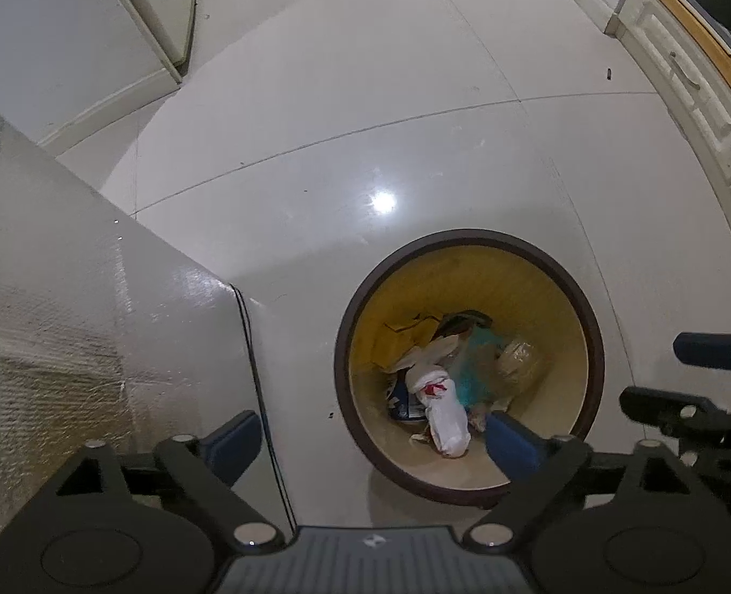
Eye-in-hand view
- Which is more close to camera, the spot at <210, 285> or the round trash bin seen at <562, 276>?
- The round trash bin seen at <562, 276> is the nearer one.
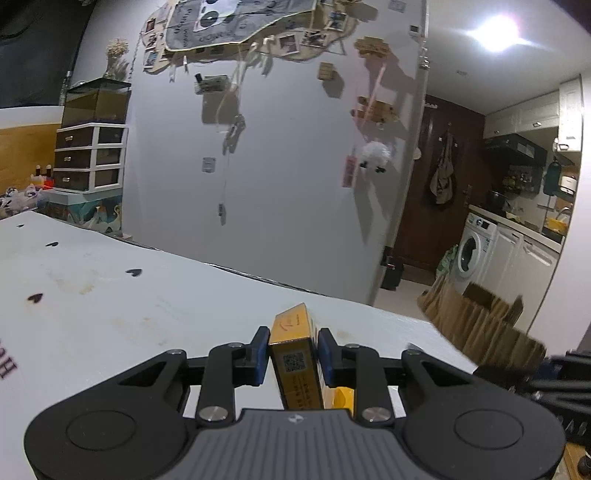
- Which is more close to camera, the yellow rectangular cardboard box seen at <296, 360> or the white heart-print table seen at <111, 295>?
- The yellow rectangular cardboard box is the nearer one.
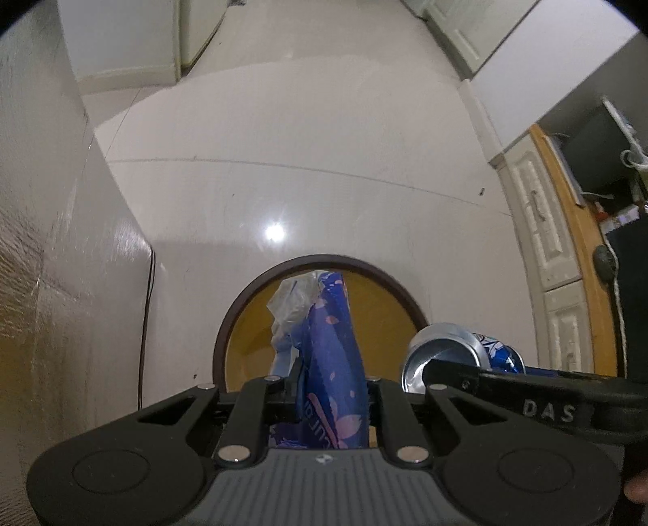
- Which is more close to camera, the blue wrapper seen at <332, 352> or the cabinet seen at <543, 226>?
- The blue wrapper is the nearer one.
